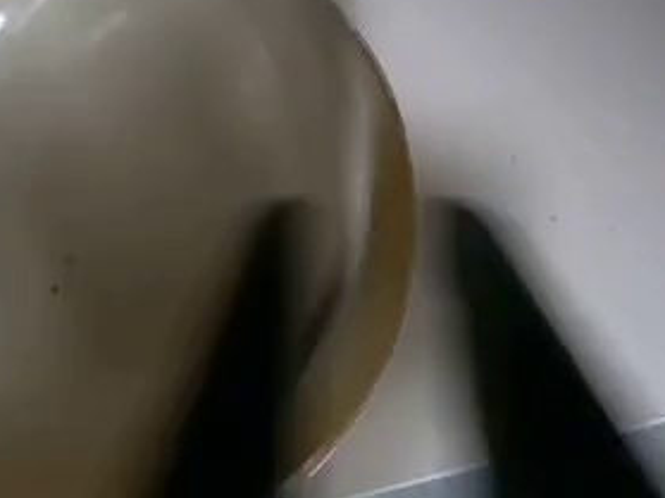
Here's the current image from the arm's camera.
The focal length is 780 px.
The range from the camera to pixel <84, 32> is 7.1 inches.
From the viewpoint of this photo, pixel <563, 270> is 6.6 inches away.
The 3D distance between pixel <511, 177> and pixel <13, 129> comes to 4.6 inches.
